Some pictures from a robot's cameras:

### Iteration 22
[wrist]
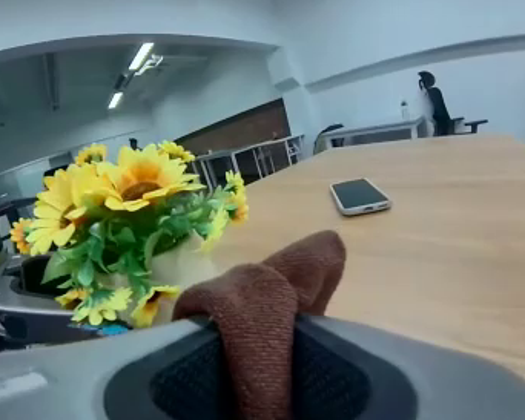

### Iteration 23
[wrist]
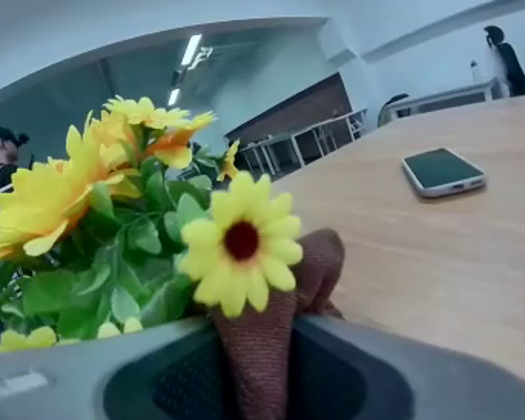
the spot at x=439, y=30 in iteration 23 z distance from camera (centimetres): 177
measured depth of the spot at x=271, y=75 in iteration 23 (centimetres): 431

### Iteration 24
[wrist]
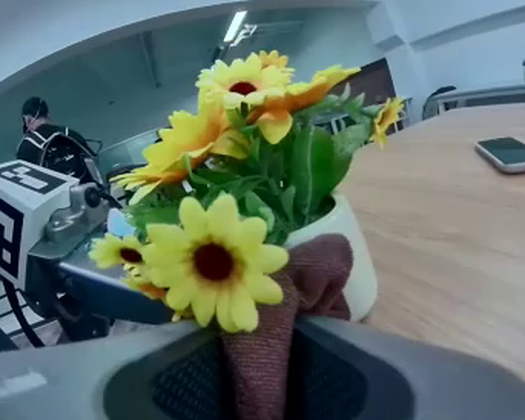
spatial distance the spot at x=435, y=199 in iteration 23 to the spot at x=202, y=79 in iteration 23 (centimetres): 714
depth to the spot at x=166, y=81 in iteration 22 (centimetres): 518
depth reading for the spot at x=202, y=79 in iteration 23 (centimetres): 597
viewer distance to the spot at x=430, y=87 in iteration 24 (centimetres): 249
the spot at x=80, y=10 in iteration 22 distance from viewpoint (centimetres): 126
